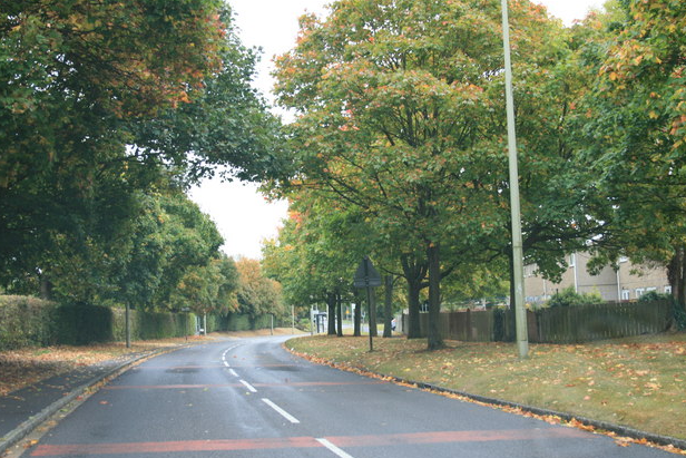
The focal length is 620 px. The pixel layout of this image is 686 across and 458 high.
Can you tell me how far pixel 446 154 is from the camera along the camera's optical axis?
55.9ft

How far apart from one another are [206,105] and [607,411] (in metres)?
10.7

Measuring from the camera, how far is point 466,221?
17.4 meters

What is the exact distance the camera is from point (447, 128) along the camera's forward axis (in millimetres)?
19906

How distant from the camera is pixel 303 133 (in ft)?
58.8

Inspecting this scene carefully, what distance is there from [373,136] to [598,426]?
13.2 m

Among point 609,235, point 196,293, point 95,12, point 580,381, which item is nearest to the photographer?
point 95,12

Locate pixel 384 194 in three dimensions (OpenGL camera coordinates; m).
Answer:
(1.32, 1.09, -19.61)

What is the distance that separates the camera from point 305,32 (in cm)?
2022

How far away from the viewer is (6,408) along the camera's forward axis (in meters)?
10.6

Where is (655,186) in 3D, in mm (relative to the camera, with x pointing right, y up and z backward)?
(8533, 1156, -16924)

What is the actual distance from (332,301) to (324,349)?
20813 mm

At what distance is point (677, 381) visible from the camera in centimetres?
1109

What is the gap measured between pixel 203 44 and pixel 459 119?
371 inches

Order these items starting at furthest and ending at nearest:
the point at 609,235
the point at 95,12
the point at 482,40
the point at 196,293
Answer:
1. the point at 196,293
2. the point at 609,235
3. the point at 482,40
4. the point at 95,12

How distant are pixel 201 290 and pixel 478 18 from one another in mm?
41791

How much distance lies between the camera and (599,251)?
80.8 ft

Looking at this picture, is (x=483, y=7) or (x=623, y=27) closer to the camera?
(x=623, y=27)

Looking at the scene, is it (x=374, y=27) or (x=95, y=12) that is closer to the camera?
(x=95, y=12)

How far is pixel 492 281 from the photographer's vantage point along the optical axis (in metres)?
36.6

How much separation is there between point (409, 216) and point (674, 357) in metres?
8.11

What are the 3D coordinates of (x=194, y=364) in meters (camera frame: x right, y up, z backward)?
(-5.62, -5.13, -23.42)

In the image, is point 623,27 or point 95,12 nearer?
point 95,12
